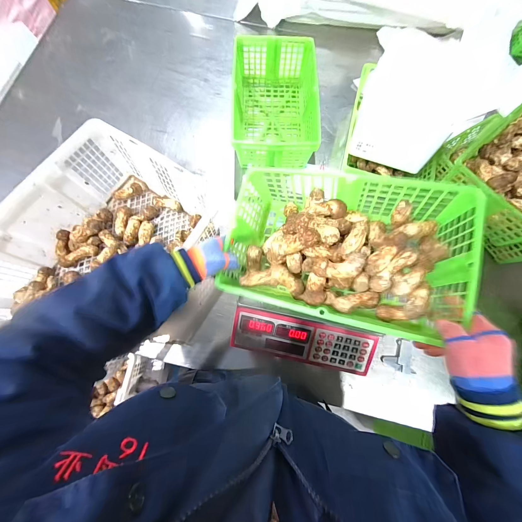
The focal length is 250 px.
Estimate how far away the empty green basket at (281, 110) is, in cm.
67.8
